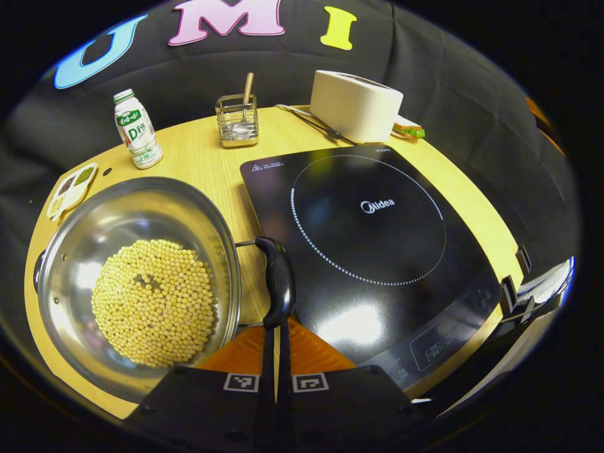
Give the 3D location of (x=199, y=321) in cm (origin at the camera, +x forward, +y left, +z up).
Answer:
(15.8, 9.7, -10.6)

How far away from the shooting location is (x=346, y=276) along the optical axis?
6.52 inches

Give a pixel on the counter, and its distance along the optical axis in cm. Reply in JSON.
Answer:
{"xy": [207, 163], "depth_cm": 32.4}

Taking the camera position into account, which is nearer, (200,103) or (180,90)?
(180,90)

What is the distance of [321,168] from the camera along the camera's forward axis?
0.250 m

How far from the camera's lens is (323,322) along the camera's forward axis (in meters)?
0.140

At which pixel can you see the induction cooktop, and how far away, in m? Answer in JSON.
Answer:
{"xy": [371, 251], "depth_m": 0.183}

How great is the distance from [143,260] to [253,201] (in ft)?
0.522

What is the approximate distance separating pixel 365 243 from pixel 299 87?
647mm

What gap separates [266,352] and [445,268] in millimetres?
199

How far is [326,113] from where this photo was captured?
413 millimetres

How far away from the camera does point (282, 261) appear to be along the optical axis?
12.5cm

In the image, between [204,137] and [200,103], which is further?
[200,103]

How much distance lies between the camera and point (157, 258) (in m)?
0.188

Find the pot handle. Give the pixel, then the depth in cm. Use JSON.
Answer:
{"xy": [279, 280], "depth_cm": 11.8}

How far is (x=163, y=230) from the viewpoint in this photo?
0.201 meters

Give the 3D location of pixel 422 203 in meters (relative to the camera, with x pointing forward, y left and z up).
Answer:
(0.231, -0.160, 0.034)

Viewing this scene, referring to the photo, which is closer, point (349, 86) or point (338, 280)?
point (338, 280)

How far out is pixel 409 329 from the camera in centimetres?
13.8

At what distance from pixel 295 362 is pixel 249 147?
0.395m

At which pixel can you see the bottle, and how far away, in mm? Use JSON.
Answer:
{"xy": [137, 129], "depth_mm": 229}
